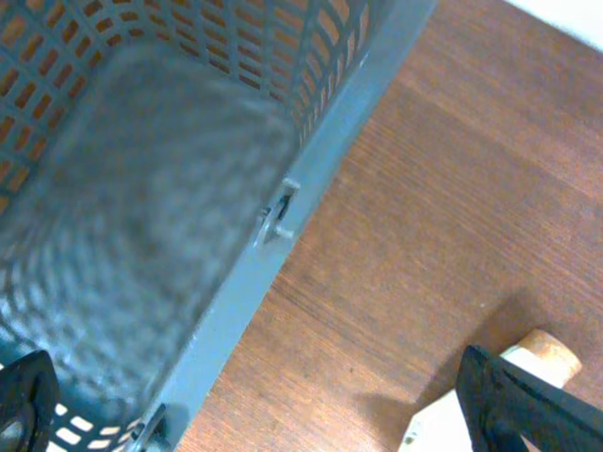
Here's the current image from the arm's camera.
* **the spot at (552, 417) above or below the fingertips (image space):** Below.
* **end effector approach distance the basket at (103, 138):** 13.8 inches.
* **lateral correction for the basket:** Left 6.5 inches.
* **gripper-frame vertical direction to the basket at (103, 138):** Down.
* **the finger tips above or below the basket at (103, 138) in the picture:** Below.
